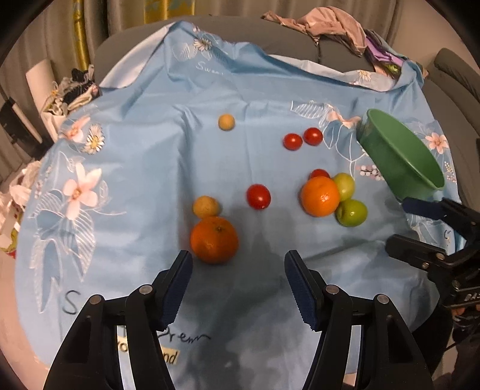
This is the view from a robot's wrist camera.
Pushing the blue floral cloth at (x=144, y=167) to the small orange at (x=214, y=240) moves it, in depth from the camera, closer
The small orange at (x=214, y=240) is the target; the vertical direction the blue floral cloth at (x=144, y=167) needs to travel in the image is down.
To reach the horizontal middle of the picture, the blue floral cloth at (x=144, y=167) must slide right.
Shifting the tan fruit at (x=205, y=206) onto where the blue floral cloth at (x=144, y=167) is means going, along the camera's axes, 9.4 cm to the left, 5.1 cm up and 4.2 cm forward.
